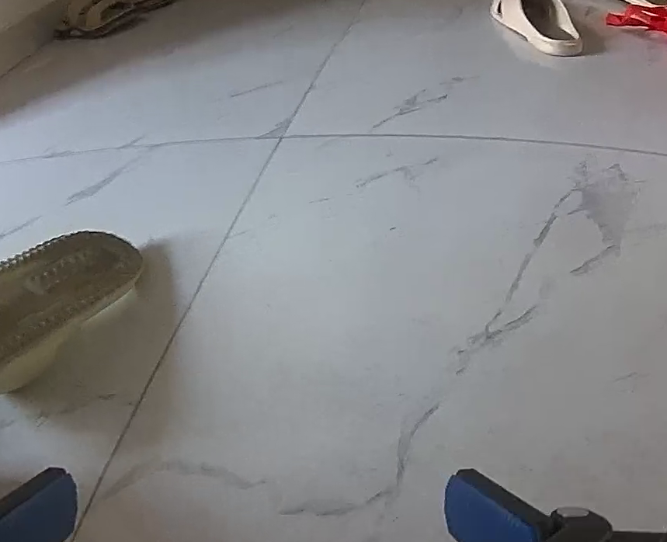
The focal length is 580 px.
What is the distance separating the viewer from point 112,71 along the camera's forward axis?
2.789 ft

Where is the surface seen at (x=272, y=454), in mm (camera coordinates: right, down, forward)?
(-31, 96, 294)

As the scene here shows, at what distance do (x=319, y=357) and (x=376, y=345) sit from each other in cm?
3.5

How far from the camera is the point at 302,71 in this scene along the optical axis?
0.689 metres

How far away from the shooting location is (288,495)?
27.4 cm

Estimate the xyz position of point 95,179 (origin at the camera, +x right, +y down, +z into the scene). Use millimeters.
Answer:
(-244, -100, 567)

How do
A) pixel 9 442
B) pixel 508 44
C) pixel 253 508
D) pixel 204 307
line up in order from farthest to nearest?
1. pixel 508 44
2. pixel 204 307
3. pixel 9 442
4. pixel 253 508

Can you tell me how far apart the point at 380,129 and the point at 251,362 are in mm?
291

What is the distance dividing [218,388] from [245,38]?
671mm

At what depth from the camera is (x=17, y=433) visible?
32.5 centimetres

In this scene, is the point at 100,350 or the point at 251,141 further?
the point at 251,141

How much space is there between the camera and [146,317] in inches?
15.30

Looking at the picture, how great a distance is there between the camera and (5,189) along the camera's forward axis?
601mm

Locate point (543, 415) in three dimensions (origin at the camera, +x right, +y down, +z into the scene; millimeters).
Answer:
(114, 73, 289)

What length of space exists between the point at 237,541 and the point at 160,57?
2.600 ft

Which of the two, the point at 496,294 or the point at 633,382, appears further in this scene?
the point at 496,294

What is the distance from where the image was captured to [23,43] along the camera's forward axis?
1095 mm

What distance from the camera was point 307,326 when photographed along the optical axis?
36.2 centimetres

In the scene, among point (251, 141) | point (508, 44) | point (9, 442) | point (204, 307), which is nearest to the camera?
point (9, 442)

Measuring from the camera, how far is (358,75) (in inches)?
25.72

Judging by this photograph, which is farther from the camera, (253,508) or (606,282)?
(606,282)

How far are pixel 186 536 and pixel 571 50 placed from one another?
66.8 centimetres

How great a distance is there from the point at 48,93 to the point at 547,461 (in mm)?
906
